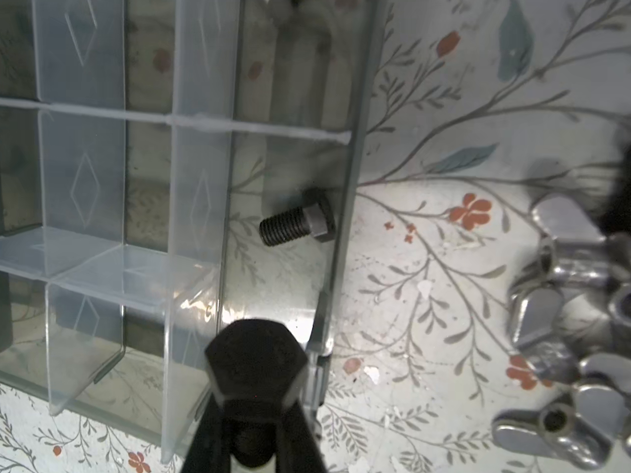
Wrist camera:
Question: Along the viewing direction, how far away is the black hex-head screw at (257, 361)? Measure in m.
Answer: 0.079 meters

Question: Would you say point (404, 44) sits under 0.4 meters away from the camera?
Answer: yes

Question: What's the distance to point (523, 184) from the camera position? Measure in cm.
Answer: 16.0 centimeters

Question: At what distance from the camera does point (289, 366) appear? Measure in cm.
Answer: 8.0 centimeters

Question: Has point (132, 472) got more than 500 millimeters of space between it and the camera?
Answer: no

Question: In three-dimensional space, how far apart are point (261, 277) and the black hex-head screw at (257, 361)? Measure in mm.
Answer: 107 millimeters

